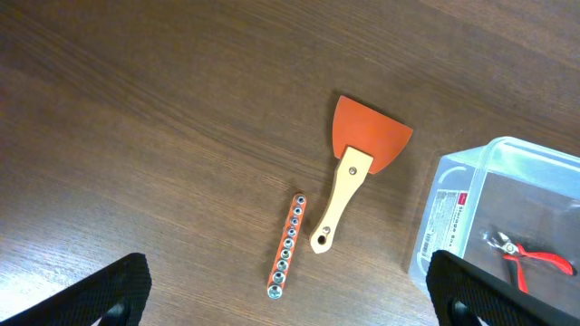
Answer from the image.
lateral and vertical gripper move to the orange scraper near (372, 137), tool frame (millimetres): right: 97 / down: 54
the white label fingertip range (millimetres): 270
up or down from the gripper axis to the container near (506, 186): down
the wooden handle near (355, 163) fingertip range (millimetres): 266
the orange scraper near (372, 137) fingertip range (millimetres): 282
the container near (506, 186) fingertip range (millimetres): 395
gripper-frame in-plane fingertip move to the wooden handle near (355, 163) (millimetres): right: 76 / down: 80
